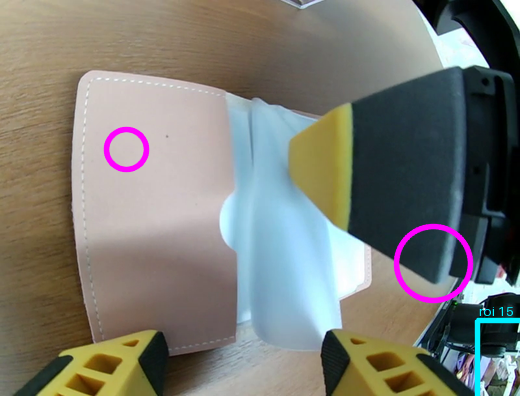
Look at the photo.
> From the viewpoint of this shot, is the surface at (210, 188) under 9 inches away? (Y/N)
Y.
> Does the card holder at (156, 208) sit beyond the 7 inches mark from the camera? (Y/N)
N.
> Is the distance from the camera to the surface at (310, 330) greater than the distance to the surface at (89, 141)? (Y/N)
Y.
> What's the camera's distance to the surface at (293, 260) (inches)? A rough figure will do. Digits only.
4
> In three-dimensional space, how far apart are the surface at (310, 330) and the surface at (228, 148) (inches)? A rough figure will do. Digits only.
3
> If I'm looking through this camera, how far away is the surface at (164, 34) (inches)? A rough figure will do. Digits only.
4
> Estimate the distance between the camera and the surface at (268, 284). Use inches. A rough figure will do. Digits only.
4
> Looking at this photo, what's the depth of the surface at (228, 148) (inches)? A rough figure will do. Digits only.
4
